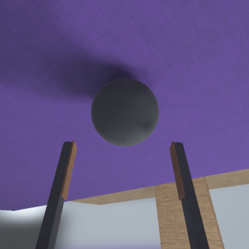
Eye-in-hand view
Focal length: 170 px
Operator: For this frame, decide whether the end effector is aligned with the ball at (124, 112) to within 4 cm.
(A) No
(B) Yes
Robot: B
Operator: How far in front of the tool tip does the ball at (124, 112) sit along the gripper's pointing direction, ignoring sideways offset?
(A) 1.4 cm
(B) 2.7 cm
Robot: A
